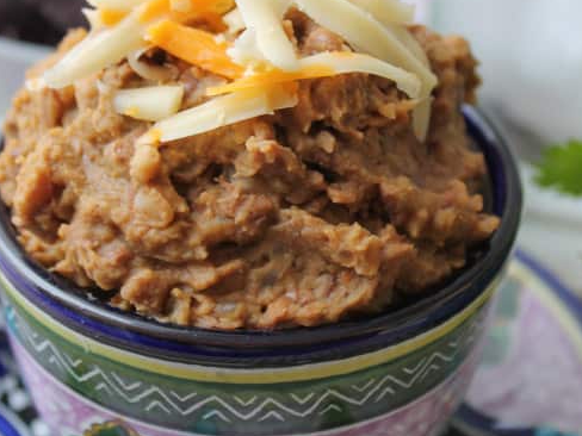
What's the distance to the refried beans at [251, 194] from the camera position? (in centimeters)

27.0

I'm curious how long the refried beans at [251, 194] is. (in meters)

0.083

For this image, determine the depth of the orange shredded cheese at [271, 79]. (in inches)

10.5

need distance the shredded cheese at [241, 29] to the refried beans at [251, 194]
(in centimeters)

3.1

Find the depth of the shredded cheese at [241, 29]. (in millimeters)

278

